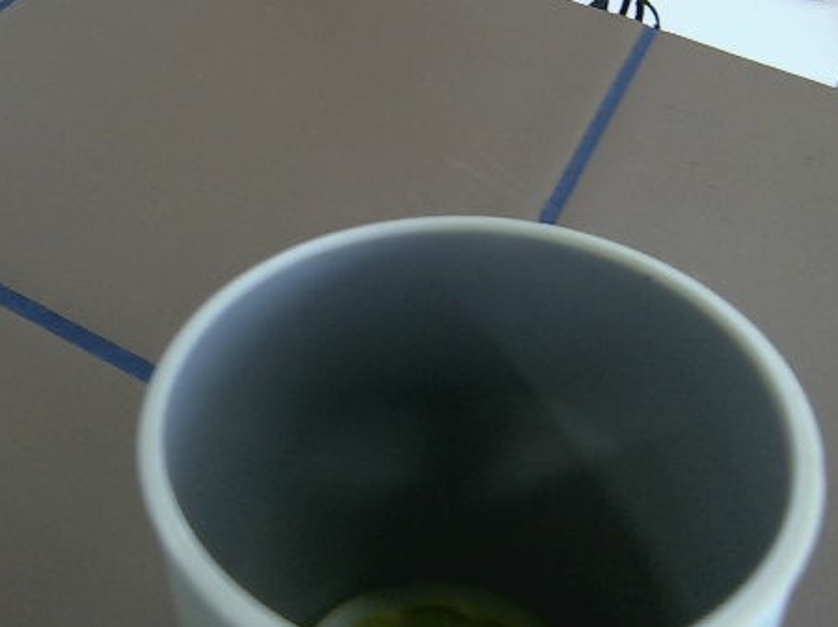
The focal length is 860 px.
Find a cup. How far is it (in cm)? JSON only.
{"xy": [470, 432], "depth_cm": 16.8}
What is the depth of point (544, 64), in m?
0.581
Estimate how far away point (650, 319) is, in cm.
14.7
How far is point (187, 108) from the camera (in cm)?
53.6
